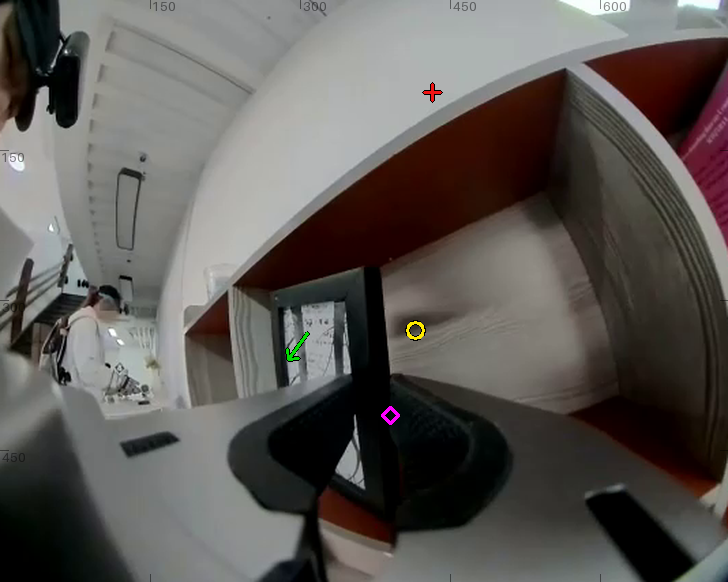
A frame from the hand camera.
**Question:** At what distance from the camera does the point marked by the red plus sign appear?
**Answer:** Estimated at 21.1 centimetres.

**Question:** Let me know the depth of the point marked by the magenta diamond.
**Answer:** It's roughly 10.5 centimetres from the lens.

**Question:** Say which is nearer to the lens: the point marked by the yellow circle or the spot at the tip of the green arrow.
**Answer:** The spot at the tip of the green arrow, it seems.

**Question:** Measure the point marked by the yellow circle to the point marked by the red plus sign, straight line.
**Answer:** Approximately 33.1 centimetres.

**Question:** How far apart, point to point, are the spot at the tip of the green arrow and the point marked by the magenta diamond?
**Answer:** Somewhere around 8.3 centimetres.

